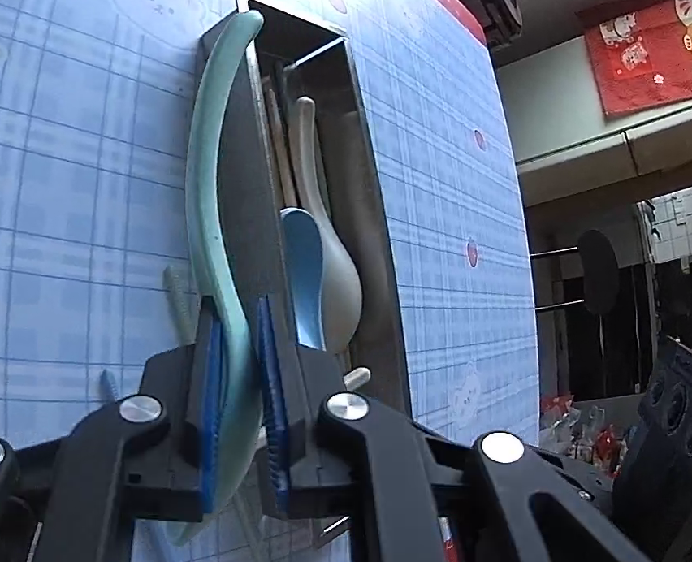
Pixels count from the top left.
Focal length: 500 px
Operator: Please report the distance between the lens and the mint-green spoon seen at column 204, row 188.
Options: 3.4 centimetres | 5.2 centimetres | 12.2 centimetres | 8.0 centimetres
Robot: 12.2 centimetres
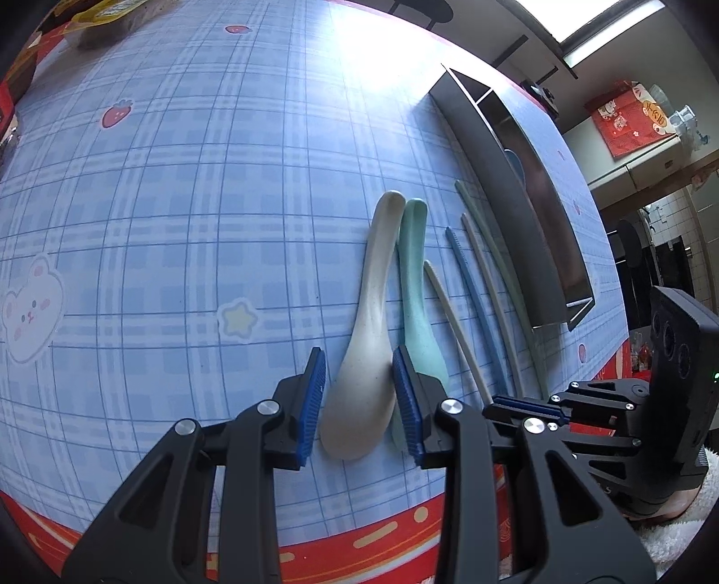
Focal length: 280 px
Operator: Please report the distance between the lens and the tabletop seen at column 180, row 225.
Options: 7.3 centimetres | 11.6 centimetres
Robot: 11.6 centimetres
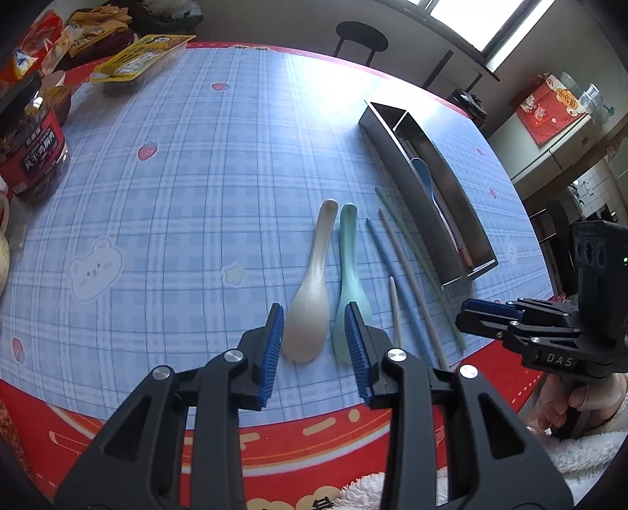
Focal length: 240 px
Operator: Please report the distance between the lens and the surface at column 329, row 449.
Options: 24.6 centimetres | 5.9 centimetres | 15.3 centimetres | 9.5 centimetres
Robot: 15.3 centimetres
